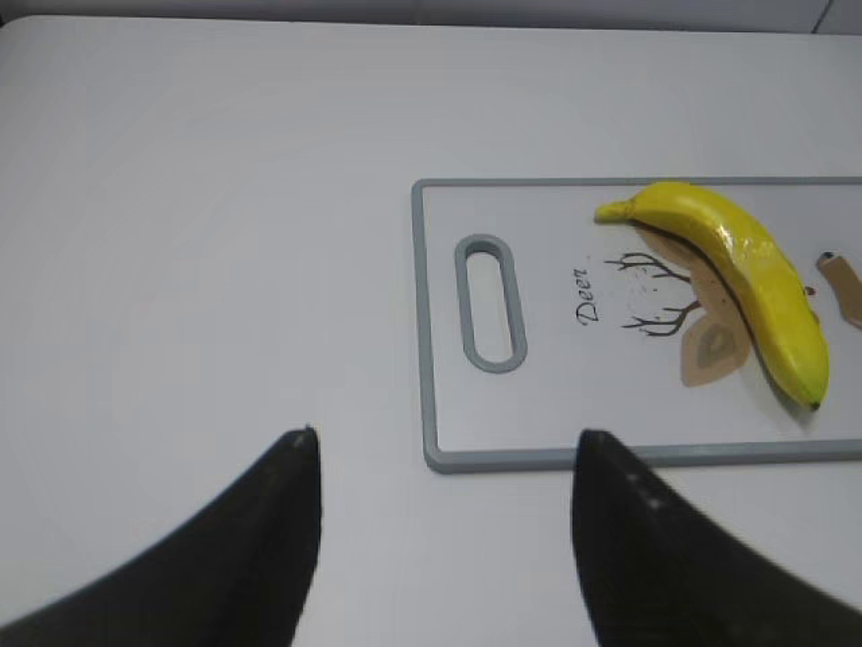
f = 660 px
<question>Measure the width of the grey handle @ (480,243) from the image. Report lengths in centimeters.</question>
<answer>approximately 4.0 centimeters</answer>
